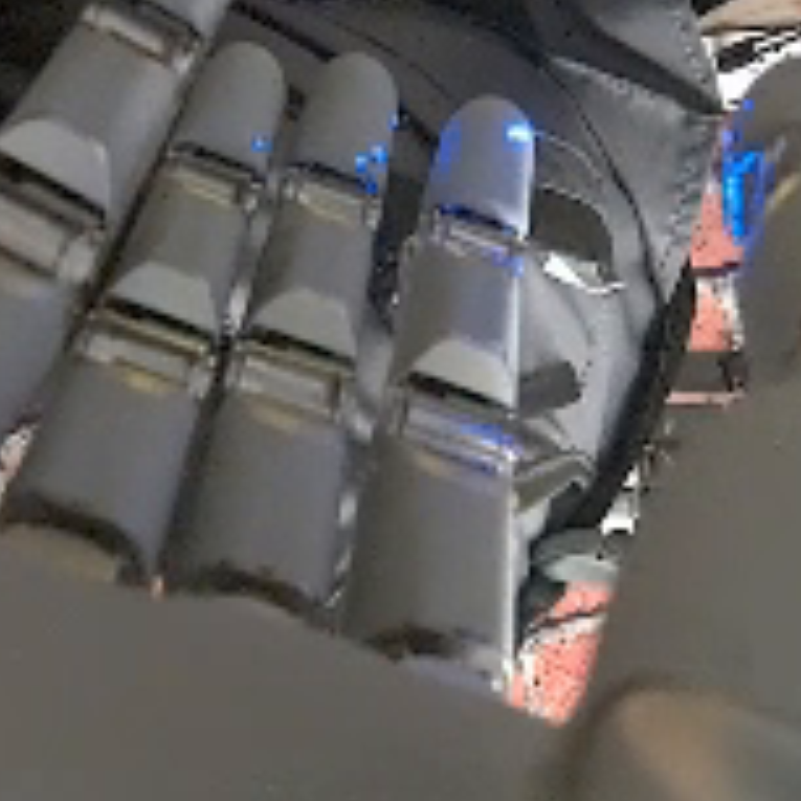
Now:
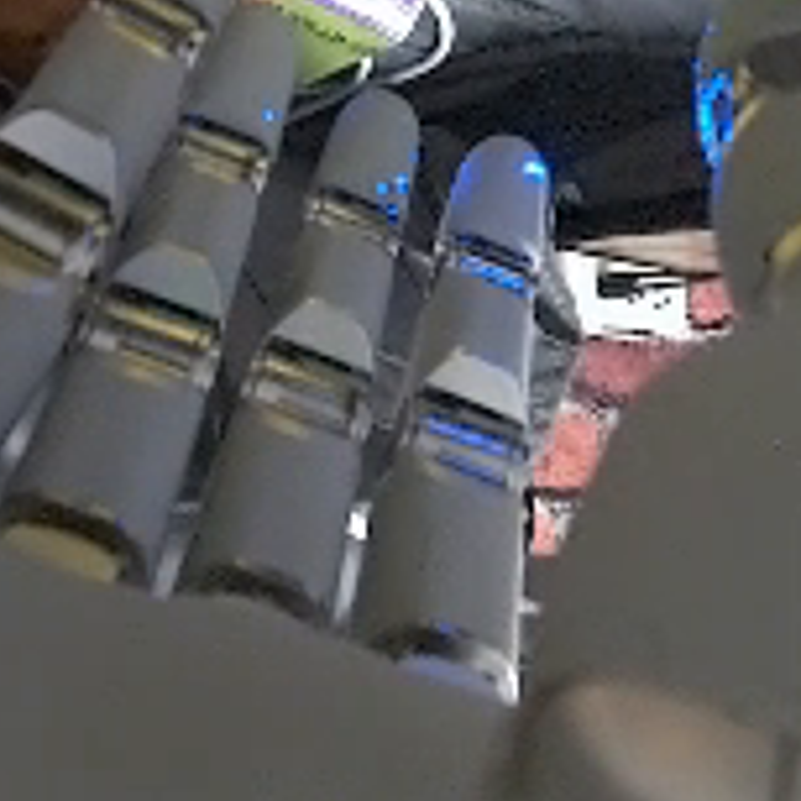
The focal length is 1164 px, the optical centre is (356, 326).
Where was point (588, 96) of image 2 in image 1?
out of view
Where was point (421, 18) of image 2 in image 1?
out of view
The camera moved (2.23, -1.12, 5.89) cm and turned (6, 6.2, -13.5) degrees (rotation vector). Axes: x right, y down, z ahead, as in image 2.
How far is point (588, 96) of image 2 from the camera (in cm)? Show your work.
Same point in image 1: out of view, so can't triangulate
Estimated depth ~ 34.1 cm
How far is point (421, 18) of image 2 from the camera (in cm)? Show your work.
Same point in image 1: out of view, so can't triangulate
Estimated depth ~ 31.4 cm
